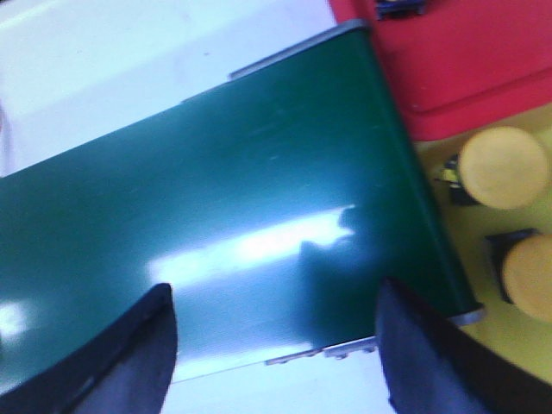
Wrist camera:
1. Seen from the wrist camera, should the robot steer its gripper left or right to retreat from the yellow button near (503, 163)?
Left.
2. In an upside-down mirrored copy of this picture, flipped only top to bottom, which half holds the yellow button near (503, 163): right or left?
Right.
